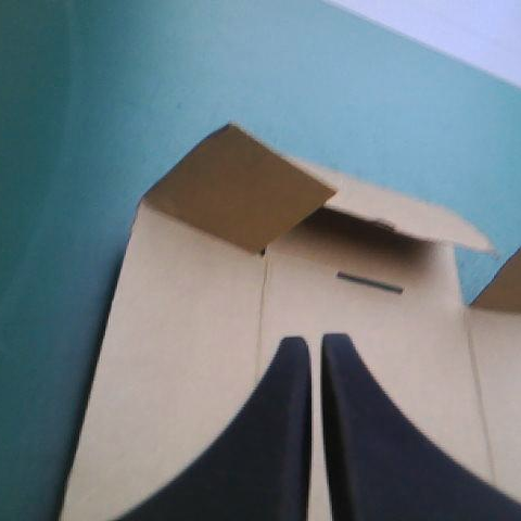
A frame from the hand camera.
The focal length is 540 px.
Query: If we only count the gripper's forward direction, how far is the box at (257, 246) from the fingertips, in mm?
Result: 248 mm
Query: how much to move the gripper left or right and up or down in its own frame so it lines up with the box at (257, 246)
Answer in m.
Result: left: 0.036 m, down: 0.070 m
